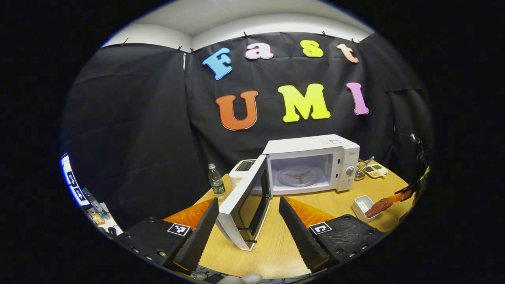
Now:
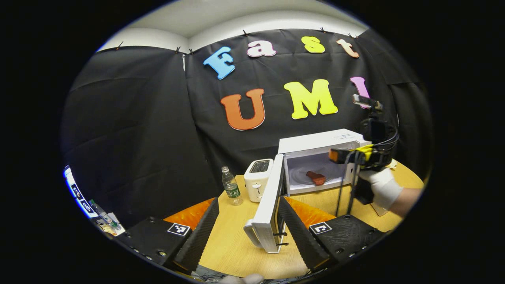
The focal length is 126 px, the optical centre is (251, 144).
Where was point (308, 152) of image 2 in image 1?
[291, 154]
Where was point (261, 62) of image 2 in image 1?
[258, 64]
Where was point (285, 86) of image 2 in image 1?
[279, 89]
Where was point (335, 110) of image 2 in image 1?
[327, 115]
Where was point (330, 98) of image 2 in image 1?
[323, 103]
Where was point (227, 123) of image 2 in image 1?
[220, 122]
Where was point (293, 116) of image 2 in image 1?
[285, 119]
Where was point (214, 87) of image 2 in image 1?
[210, 87]
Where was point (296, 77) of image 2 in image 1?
[291, 81]
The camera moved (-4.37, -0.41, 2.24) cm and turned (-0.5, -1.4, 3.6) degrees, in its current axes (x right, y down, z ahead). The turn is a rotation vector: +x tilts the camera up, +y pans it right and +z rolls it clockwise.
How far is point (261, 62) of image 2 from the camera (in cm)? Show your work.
Match in image 1: (258, 64)
Lens distortion: too large to triangulate
Estimated depth: about 71.4 cm
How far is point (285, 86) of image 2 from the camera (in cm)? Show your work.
Match in image 1: (279, 89)
Lens distortion: too large to triangulate
Estimated depth: about 73.5 cm
